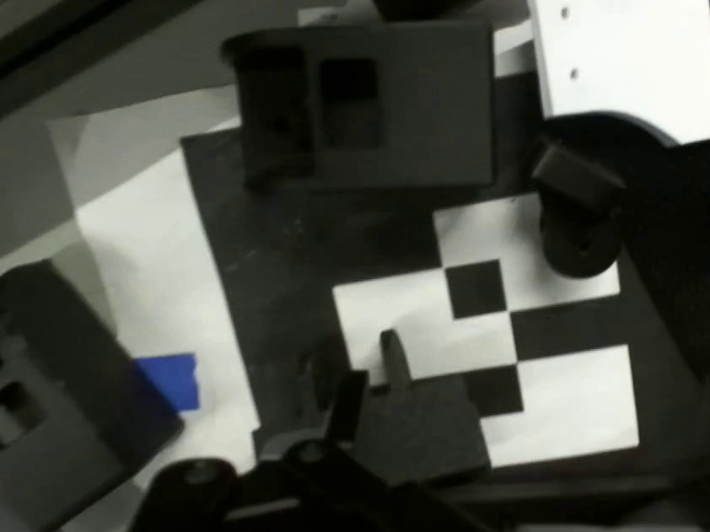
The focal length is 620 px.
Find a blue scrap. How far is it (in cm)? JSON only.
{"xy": [169, 379], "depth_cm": 24.3}
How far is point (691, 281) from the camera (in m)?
0.227
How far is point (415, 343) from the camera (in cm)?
23.5
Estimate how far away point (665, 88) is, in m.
0.202
